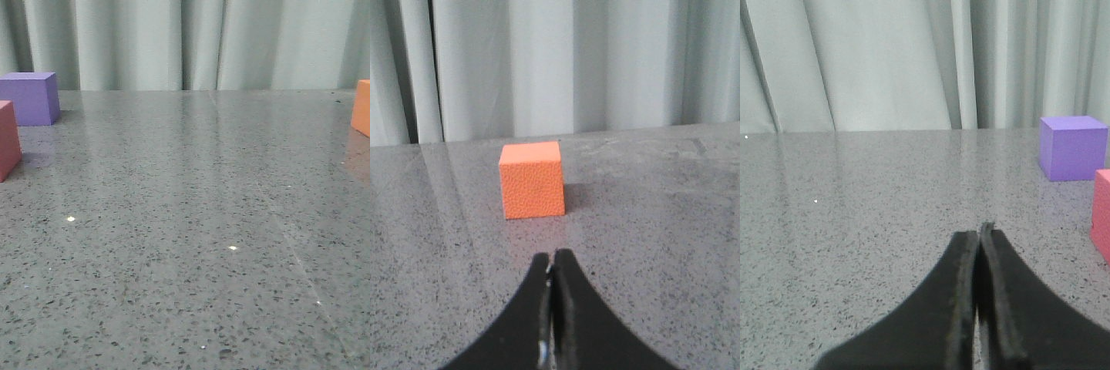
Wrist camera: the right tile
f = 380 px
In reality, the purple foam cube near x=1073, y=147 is 7.8 centimetres wide.
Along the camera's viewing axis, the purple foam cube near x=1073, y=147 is 41.2 centimetres out.
